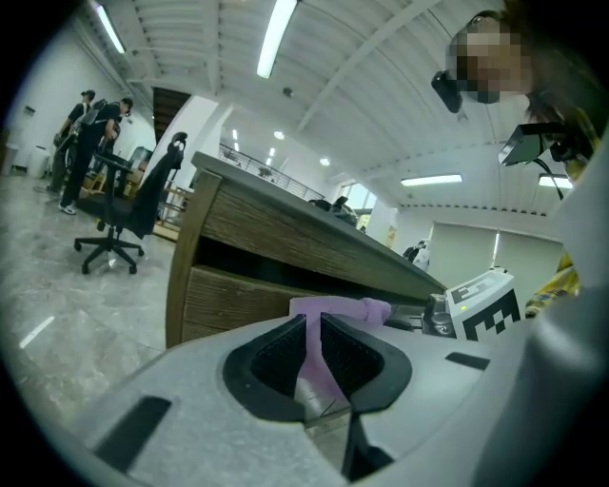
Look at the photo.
Estimate the true distance between the spot at column 427, row 148 and the spot at column 210, row 137.
[A] 8509 mm [B] 3883 mm
B
camera to the spot at column 210, row 137 distance pls
[A] 3345 mm [B] 2028 mm [C] 5516 mm
B
Taking depth into account, what's the distance between the spot at column 207, row 205 and the spot at column 295, row 211?
[A] 80 mm [B] 146 mm [C] 480 mm [D] 265 mm
A
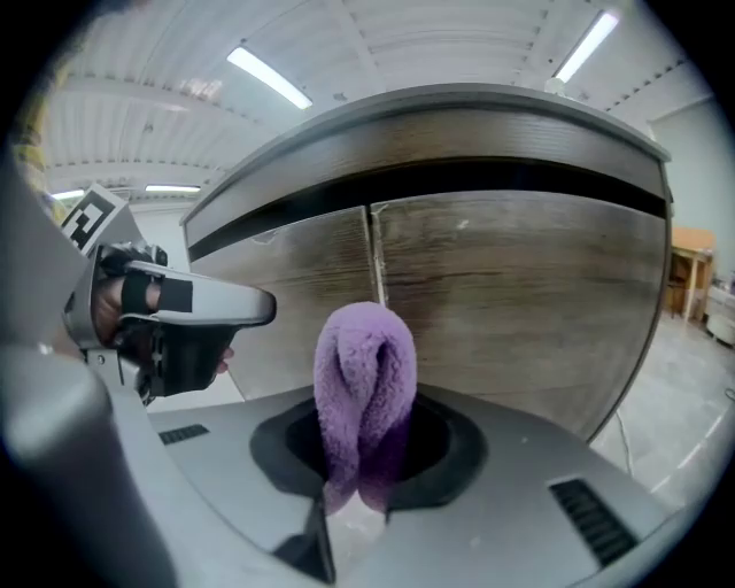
Estimate the true distance between the spot at column 453, row 195 and the spot at column 466, row 271.
[A] 61 mm [B] 118 mm [C] 16 mm [D] 31 mm
A
camera to the spot at column 354, row 138 distance pls
[A] 331 mm [B] 197 mm [C] 117 mm
C
Taking depth into account, what's the distance between the spot at column 354, row 138 and the spot at column 311, row 340?
[A] 427 mm [B] 1708 mm [C] 854 mm [D] 213 mm
D
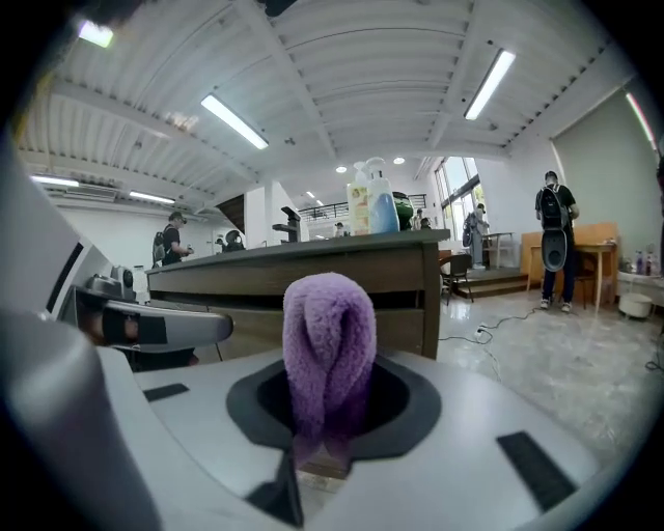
Estimate the true distance between the spot at column 376, row 191 and the spot at column 245, row 213.
[A] 602 mm [B] 2212 mm [C] 4240 mm [D] 1154 mm
C
camera to the spot at column 252, row 264 distance pls
[A] 68 mm [B] 212 mm [C] 374 mm [D] 120 mm
B
Taking depth into account, what's the distance between the spot at column 377, row 186 and the spot at column 252, row 264?
[A] 25 mm [B] 55 mm [C] 254 mm [D] 118 mm
C
